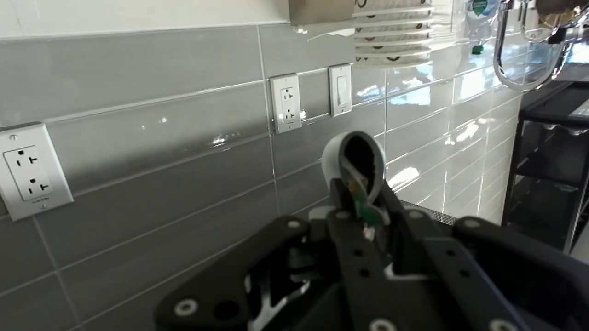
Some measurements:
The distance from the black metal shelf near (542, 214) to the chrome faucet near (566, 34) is 0.929 m.
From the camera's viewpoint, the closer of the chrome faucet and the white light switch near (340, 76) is the white light switch.
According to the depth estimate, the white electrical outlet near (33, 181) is 0.441 m from the camera.
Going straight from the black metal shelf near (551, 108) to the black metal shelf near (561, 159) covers 0.262 m.
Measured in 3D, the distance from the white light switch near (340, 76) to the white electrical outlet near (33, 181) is 0.604 m.
